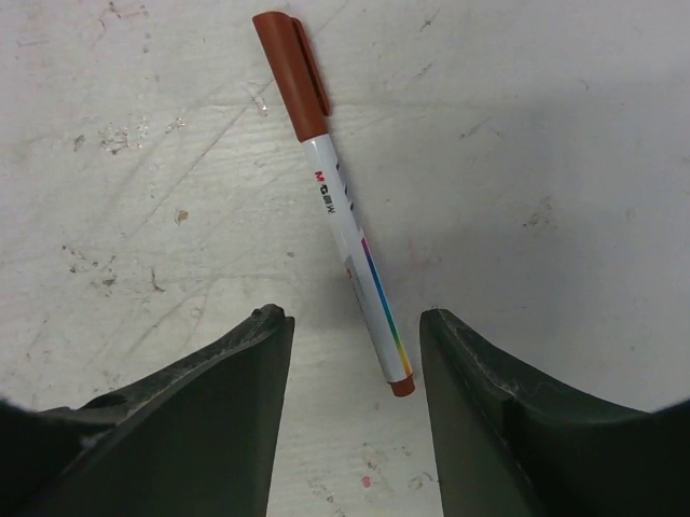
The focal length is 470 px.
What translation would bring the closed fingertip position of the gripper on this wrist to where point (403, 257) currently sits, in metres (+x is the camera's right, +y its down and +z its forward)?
(0.019, -0.018, 0.024)

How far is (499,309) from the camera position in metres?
0.175

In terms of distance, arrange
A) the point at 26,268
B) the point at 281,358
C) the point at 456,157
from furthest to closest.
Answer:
the point at 26,268, the point at 456,157, the point at 281,358

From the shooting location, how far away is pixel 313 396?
0.622ft

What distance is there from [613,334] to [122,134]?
19.8cm

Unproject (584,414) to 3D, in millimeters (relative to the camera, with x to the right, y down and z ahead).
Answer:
(32, 21, 62)

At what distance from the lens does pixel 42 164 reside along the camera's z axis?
0.580 ft

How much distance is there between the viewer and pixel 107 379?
0.195 m

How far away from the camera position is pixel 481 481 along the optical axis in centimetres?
7.7

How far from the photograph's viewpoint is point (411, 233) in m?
0.171

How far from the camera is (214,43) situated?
0.531 feet

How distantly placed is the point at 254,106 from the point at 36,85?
80mm

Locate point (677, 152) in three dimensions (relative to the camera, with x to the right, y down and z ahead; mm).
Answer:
(116, -37, 157)

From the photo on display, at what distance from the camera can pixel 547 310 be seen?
0.174m

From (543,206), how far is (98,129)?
0.163 m

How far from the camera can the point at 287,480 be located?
200mm

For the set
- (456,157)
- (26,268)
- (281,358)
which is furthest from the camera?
(26,268)

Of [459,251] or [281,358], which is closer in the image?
[281,358]

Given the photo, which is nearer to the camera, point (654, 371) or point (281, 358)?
point (281, 358)

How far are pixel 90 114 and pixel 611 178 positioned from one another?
0.188 meters

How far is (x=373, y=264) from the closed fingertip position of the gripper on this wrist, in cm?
3.1

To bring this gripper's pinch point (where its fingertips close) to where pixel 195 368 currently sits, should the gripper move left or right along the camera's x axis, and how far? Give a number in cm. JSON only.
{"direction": "left", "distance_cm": 3.1}

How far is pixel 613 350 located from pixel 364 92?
0.135 metres

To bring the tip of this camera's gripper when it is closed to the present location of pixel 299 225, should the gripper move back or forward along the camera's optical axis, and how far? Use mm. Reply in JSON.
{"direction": "forward", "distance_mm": 25}

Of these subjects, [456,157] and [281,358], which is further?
[456,157]

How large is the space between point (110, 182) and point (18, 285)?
2.32 inches

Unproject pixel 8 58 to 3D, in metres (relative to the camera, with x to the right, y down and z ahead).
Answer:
(-0.119, -0.071, 0.169)
